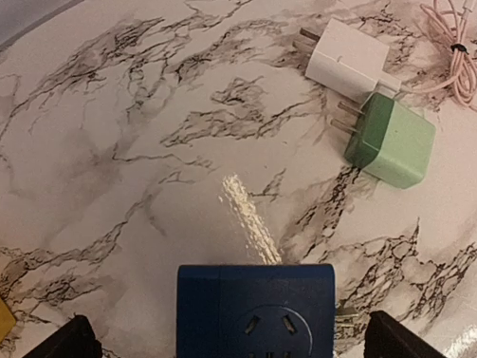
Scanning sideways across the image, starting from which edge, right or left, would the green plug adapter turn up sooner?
Right.
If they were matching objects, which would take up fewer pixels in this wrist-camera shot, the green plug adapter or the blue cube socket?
The green plug adapter.
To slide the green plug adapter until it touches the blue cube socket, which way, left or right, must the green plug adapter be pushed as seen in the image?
Left.
